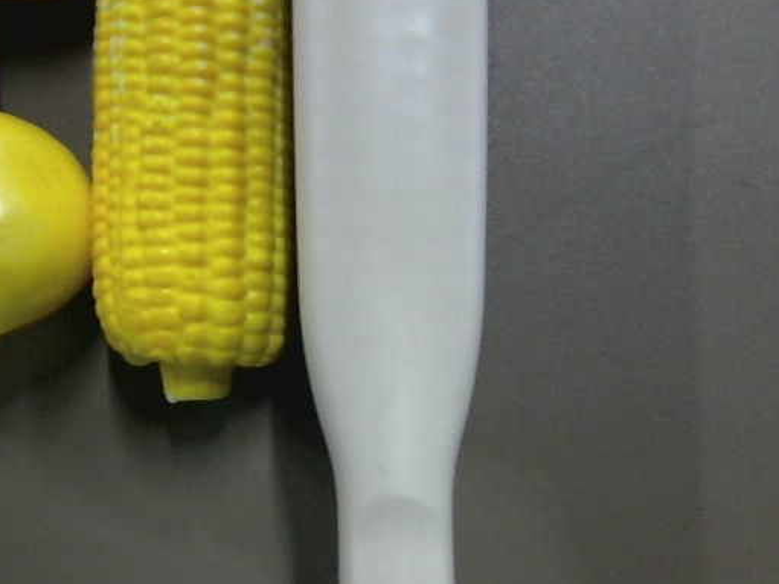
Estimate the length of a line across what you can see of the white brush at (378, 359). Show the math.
Real span: about 3.3 cm
Endpoints: (307, 359), (477, 359)
Apparent span = 477 - 307 = 170 px
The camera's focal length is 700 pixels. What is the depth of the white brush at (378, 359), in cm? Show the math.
Distance = focal length * real span / apparent span = 700 * 3.3 / 170 = 13.6 cm
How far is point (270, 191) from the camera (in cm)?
16.5
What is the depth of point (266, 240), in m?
0.165
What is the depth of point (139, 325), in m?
0.164
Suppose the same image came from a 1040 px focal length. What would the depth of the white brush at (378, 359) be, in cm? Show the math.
Distance = focal length * real span / apparent span = 1040 * 3.3 / 170 = 20.2 cm
